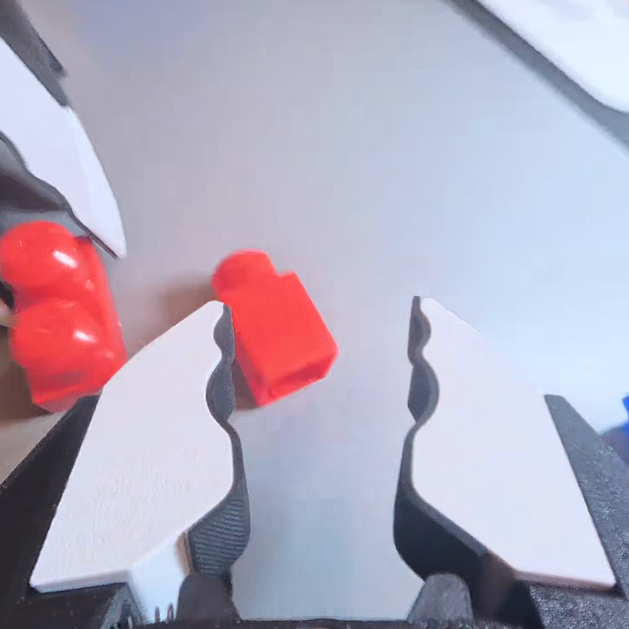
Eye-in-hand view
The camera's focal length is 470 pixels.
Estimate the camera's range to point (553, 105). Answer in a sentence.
The camera is 30.6 cm from point (553, 105).
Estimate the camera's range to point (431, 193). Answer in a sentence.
The camera is 25.8 cm from point (431, 193).
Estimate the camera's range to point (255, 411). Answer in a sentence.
The camera is 19.1 cm from point (255, 411).
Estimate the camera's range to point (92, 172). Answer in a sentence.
The camera is 18.1 cm from point (92, 172).
